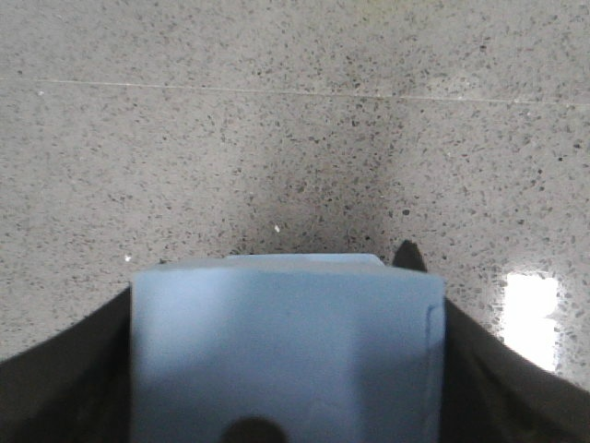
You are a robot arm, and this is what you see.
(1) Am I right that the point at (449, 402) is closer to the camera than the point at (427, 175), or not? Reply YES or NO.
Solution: YES
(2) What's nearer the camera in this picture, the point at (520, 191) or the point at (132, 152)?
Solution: point at (520, 191)
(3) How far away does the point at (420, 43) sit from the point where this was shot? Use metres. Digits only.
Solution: 0.246
